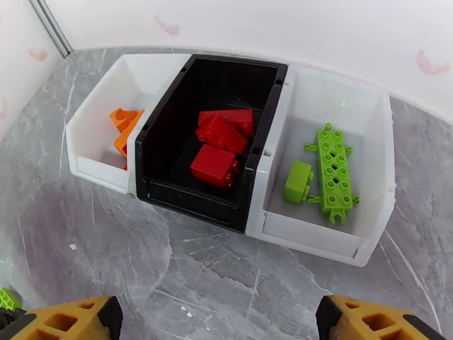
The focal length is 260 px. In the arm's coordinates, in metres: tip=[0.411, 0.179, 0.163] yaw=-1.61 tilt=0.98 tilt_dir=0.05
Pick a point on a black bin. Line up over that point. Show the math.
Black bin: at (211, 82)
Where the gripper would land: (243, 312)
Offset right in the image ≈ -0.022 m
Offset up in the image ≈ 0.264 m
Image right, in the arm's axes = (cos(yaw), sin(yaw)) = (cos(-1.61), sin(-1.61)) = (-0.039, -0.999)
Image up, in the arm's axes = (-sin(yaw), cos(yaw)) = (0.999, -0.039)
Move = offset right × image right + offset up × image up = -0.022 × (-0.039, -0.999) + 0.264 × (0.999, -0.039) = (0.265, 0.012) m
Goal = tip + move = (0.411, 0.179) + (0.265, 0.012) = (0.676, 0.191) m
Distance to move = √(0.265² + 0.012²) = 0.265 m
Lined up before the move (within 0.02 m)? 0.265 ≥ 0.02, so no
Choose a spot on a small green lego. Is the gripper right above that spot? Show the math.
Small green lego: at (297, 186)
Where the gripper would land: (243, 312)
Offset right in the image ≈ 0.060 m
Offset up in the image ≈ 0.112 m
Image right, in the arm's axes = (cos(yaw), sin(yaw)) = (cos(-1.61), sin(-1.61)) = (-0.039, -0.999)
Image up, in the arm's axes = (-sin(yaw), cos(yaw)) = (0.999, -0.039)
Move = offset right × image right + offset up × image up = 0.060 × (-0.039, -0.999) + 0.112 × (0.999, -0.039) = (0.110, -0.064) m
Goal = tip + move = (0.411, 0.179) + (0.110, -0.064) = (0.521, 0.115) m
Distance to move = √(0.110² + (-0.064)²) = 0.127 m
Lined up (within 0.02 m)? 0.127 ≥ 0.02, so no
